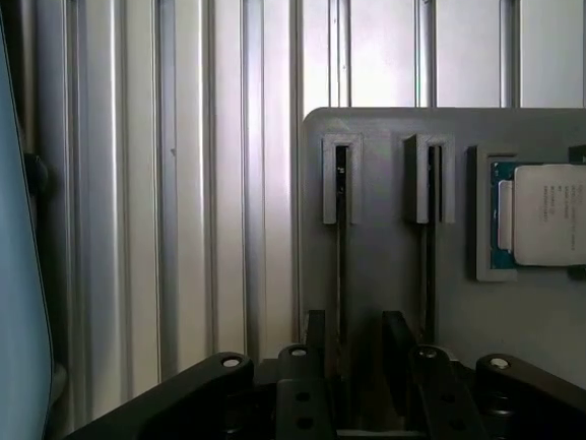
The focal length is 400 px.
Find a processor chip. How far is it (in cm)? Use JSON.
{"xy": [556, 196], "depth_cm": 16.5}
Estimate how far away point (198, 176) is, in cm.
18.7
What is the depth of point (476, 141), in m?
0.177
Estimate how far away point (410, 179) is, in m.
0.166
